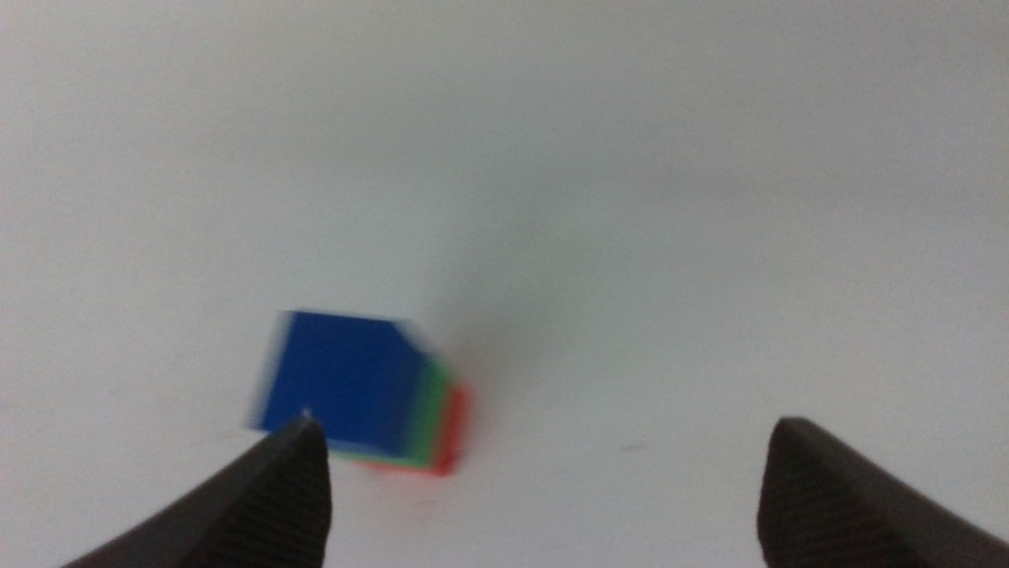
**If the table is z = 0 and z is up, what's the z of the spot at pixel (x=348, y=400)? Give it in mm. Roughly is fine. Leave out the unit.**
150

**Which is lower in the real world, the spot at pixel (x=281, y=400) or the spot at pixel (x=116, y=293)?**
spot at pixel (x=116, y=293)

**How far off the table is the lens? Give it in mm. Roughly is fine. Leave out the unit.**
432

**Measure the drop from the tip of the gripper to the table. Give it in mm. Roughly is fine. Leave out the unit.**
310

